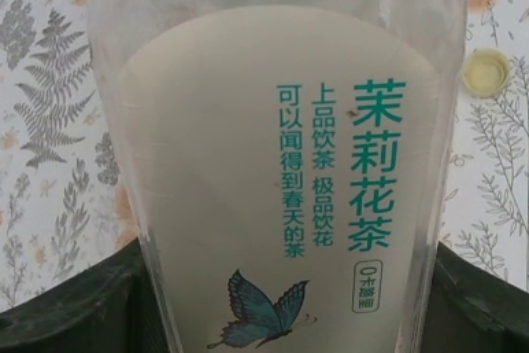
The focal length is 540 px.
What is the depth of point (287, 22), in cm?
6.9
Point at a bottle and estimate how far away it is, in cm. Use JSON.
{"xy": [330, 72], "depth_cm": 7.1}
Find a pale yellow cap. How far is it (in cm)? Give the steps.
Location: (487, 67)
Endpoints: (463, 73), (510, 73)
Size in the image = 510 − 463 = 47 px
Real size ≈ 3.0 cm
Depth = focal length × real size / size in the image = 540 × 3.0 / 47 = 34.5 cm
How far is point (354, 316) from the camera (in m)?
0.092
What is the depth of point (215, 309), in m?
0.094
